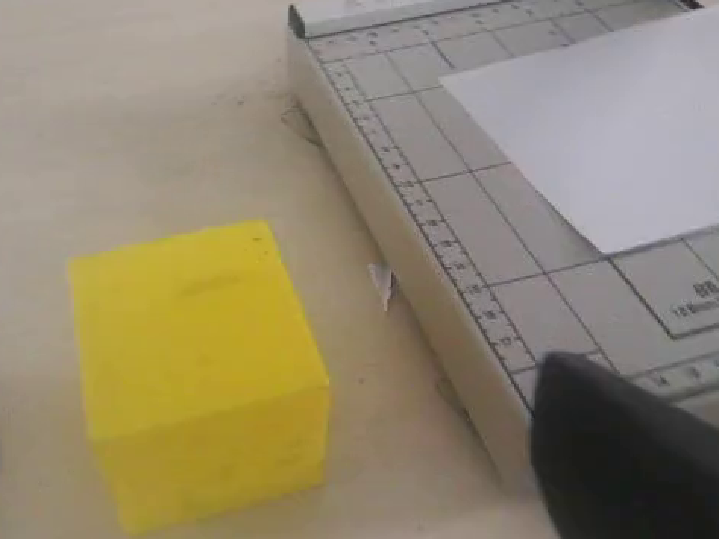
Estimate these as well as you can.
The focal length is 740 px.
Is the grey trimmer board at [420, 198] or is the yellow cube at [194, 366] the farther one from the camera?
Probably the grey trimmer board.
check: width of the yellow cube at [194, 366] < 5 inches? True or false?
True
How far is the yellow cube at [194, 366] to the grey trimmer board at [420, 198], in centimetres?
The distance is about 11.3 centimetres.
